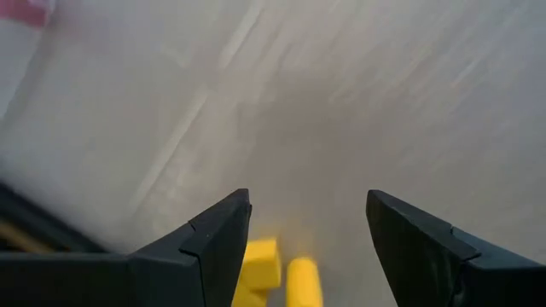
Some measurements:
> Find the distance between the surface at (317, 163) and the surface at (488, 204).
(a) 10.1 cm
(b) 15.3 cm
b
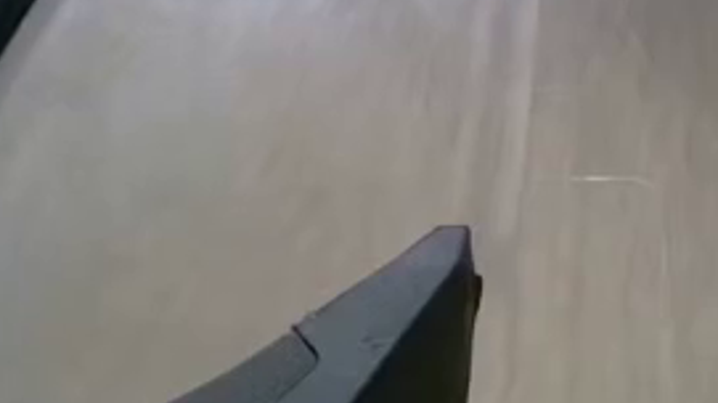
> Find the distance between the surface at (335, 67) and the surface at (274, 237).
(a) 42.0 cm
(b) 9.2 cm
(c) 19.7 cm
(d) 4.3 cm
b
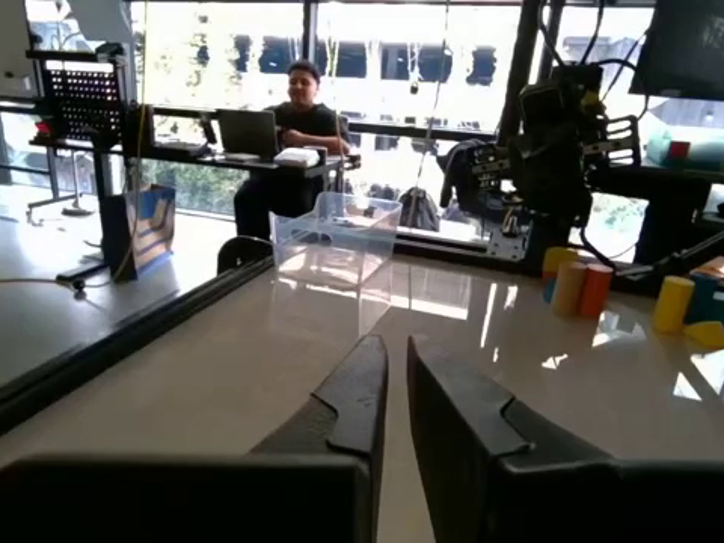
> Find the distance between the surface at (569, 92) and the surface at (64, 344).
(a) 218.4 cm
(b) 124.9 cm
a
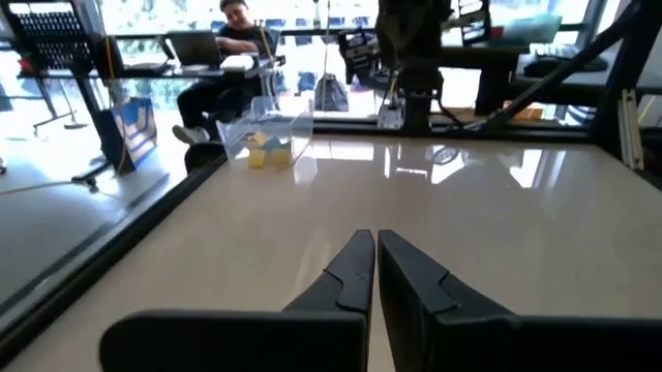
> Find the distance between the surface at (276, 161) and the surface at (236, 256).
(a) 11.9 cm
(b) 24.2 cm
b
